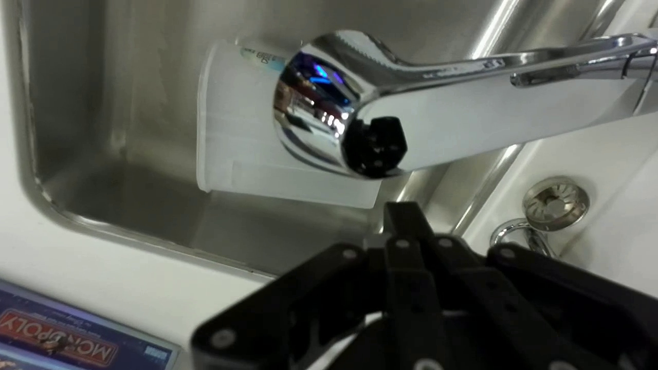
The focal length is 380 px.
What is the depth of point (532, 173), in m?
0.349
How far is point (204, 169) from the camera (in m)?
0.402
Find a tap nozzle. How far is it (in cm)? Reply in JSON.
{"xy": [462, 98], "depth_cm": 13.5}
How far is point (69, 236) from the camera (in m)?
0.399
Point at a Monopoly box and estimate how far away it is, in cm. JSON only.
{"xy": [67, 334], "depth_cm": 42.5}
